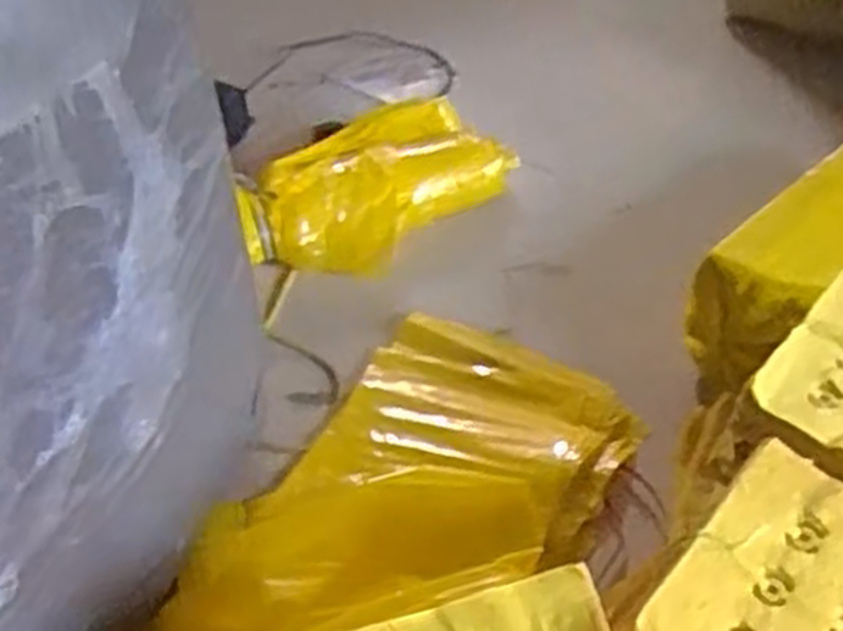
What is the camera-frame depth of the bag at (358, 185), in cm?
131.9
